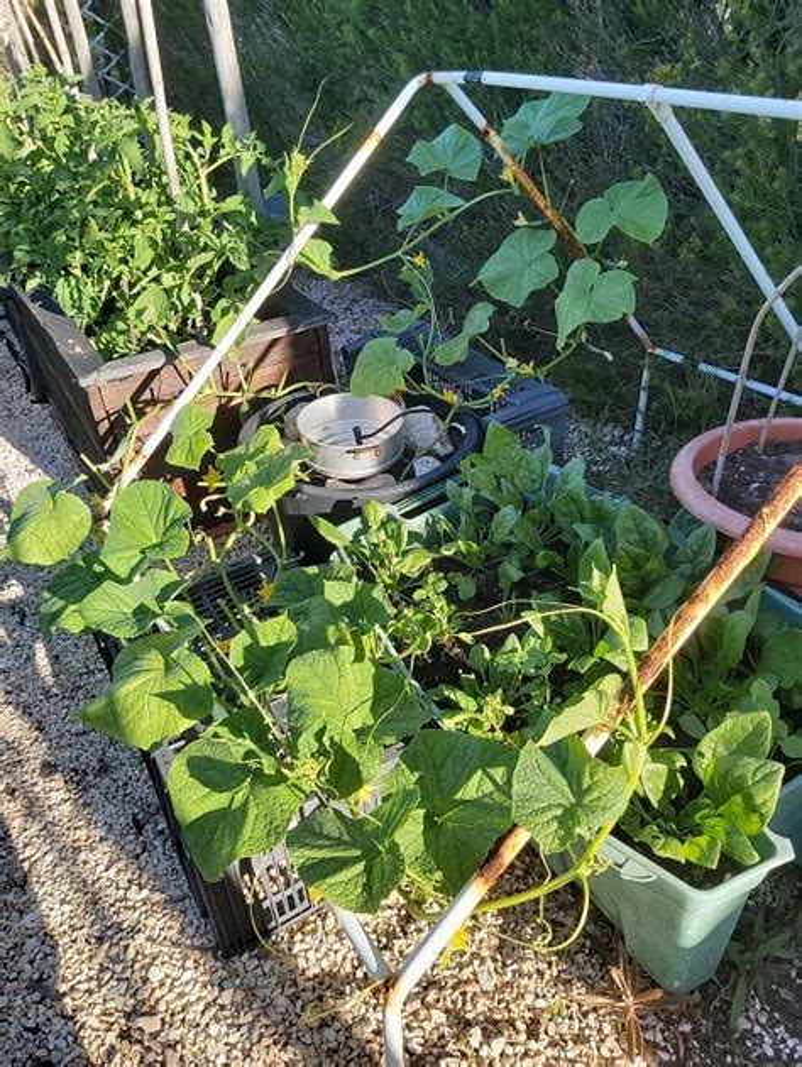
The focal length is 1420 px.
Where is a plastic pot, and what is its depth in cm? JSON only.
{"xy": [675, 908], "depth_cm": 158.9}
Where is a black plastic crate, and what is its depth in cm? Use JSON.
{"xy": [244, 880], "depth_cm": 176.1}
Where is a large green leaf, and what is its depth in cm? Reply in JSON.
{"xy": [232, 793], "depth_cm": 154.7}
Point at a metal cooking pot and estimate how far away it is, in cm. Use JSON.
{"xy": [352, 435], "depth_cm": 231.7}
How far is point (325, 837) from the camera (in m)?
1.46
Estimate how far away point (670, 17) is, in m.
2.52
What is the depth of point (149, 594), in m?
1.70
